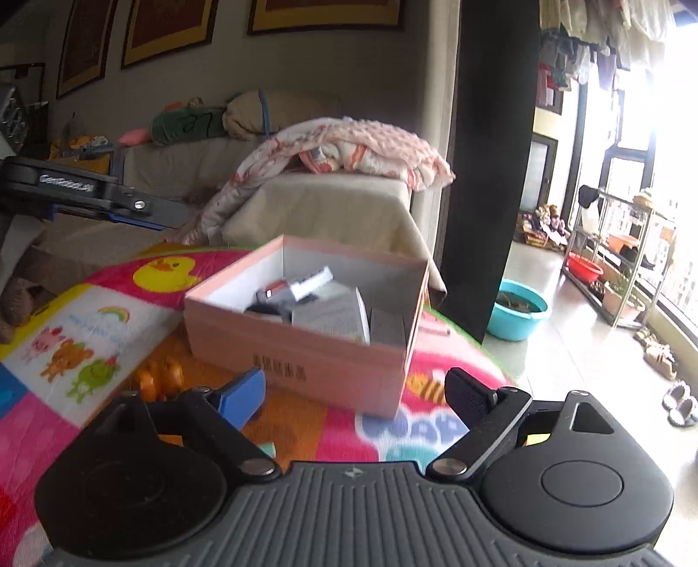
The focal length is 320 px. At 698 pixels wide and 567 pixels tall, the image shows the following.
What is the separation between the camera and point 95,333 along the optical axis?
28.6 centimetres

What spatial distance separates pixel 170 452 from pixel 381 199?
1.594ft

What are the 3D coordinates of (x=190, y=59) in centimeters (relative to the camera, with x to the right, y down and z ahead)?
(-80.8, -116.9, 115.0)

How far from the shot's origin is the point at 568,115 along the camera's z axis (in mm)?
2559

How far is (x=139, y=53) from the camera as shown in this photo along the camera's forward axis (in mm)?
1144

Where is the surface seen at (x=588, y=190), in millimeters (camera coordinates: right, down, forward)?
(1798, -800, 1925)

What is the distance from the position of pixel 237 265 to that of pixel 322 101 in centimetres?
99.3

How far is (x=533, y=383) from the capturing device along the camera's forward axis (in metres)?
1.11

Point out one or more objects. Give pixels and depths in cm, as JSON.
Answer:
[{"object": "grey block", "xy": [386, 327], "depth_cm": 34.7}, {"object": "small orange toy", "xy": [162, 377], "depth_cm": 22.5}, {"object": "white carton", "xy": [332, 316], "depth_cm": 28.9}, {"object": "soft printed play mat", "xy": [87, 331], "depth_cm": 28.5}]

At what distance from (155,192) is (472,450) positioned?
5.113 feet

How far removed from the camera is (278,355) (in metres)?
0.25

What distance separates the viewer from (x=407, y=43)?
3.303 ft

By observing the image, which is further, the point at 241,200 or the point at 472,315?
the point at 472,315

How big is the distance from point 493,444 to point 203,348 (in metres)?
0.27

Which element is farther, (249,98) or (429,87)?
(249,98)

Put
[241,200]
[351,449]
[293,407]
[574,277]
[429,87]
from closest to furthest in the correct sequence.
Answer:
[351,449]
[293,407]
[241,200]
[429,87]
[574,277]

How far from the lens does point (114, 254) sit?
0.70m

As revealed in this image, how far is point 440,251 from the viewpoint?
3.438ft
